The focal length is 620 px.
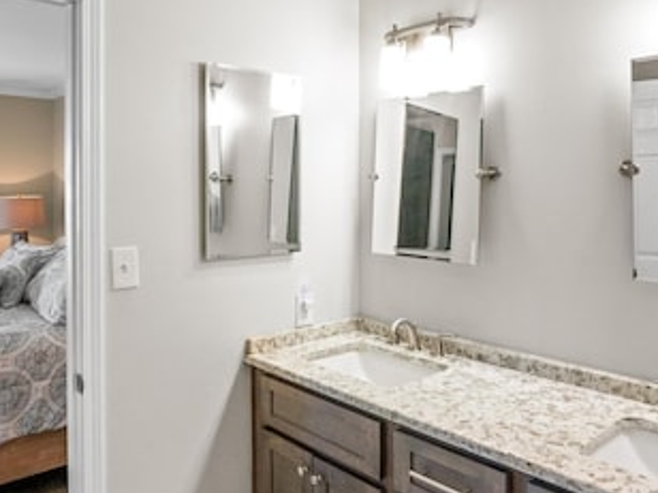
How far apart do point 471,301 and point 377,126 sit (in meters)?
0.77

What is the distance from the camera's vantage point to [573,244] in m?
1.90

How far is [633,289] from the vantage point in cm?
178

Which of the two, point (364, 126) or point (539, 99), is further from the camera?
point (364, 126)

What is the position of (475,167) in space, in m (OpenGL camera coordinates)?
(0.50, 0.27, -2.10)

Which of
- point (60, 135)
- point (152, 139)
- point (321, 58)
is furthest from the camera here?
point (60, 135)

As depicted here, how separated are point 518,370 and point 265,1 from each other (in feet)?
5.07

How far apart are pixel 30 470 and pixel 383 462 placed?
213cm

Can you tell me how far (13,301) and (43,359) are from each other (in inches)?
36.6

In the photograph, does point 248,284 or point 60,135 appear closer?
point 248,284

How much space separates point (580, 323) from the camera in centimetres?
191

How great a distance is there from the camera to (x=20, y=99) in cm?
559

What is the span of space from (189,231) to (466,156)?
976mm

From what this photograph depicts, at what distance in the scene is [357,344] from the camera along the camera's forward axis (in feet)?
7.87

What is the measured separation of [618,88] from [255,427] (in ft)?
5.39

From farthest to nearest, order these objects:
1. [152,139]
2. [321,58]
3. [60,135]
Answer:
1. [60,135]
2. [321,58]
3. [152,139]

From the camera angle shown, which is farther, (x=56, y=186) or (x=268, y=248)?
(x=56, y=186)

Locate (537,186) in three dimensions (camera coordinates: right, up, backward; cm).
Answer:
(67, 20, -198)

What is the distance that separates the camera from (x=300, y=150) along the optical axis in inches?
91.6

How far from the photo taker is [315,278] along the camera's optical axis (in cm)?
244

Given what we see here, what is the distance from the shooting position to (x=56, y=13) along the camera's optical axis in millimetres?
3235

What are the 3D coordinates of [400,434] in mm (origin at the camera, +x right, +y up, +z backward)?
(193, -503, -1712)

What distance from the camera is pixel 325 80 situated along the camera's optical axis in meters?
2.40
